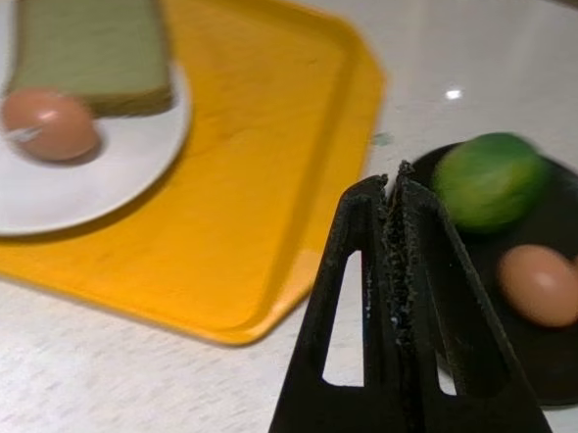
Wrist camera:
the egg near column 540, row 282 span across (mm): 45
